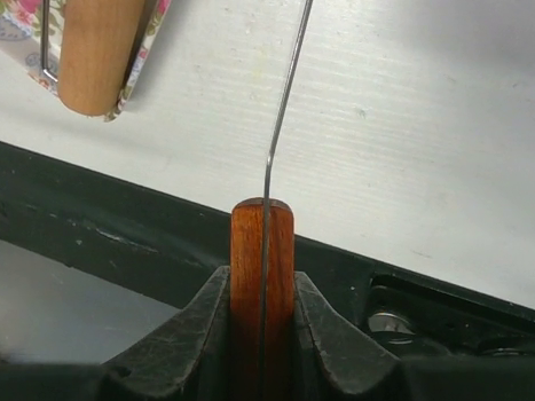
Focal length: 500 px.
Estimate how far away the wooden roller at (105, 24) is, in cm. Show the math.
True size ≈ 3.0 cm
Opposite edges: (66, 14), (136, 32)
Size in pixels = √((136 − 66)² + (32 − 14)²) = 72 px
Distance from the camera = focal length × true size ÷ size in pixels = 500 × 3.0 ÷ 72 = 20.8 cm
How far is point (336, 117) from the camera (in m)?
0.234
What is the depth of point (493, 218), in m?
0.237
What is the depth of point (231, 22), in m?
0.222
